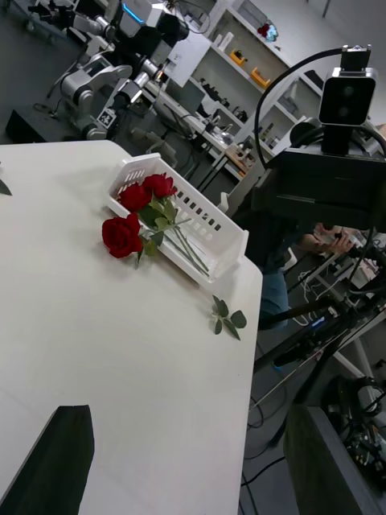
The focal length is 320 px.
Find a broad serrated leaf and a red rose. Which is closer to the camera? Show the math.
Broad serrated leaf: pixel (221, 306), depth: about 75.4 cm
Red rose: pixel (118, 236), depth: about 62.4 cm
Comparison: 62.4 < 75.4
Answer: red rose
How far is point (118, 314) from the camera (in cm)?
54.4
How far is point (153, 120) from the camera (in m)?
4.772
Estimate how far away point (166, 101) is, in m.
2.769
